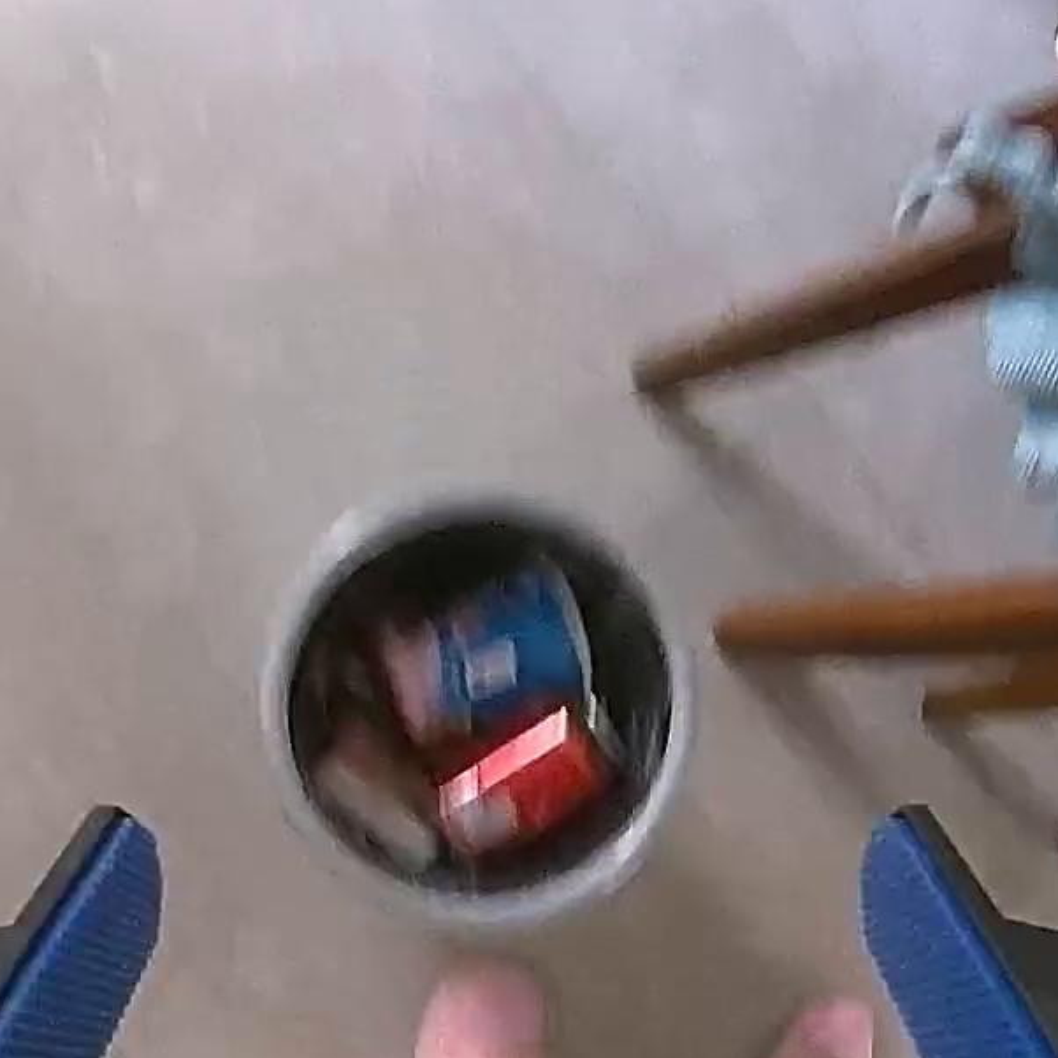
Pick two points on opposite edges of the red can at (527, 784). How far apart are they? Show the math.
Physical size ≈ 9.8 cm
Edges: (446, 835), (598, 740)
Apparent size = sqrt((598 - 446)^2 + (835 - 740)^2) = 179 px
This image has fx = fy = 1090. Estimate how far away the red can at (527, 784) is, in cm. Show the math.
Distance from the camera = focal length * physical size / apparent size = 1090 * 9.8 / 179 = 59.7 cm
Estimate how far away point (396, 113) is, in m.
0.794
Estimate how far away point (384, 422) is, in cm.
76.3
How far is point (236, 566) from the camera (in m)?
0.722
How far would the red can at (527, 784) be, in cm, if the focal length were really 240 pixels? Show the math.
Distance from the camera = focal length * physical size / apparent size = 240 * 9.8 / 179 = 13.1 cm
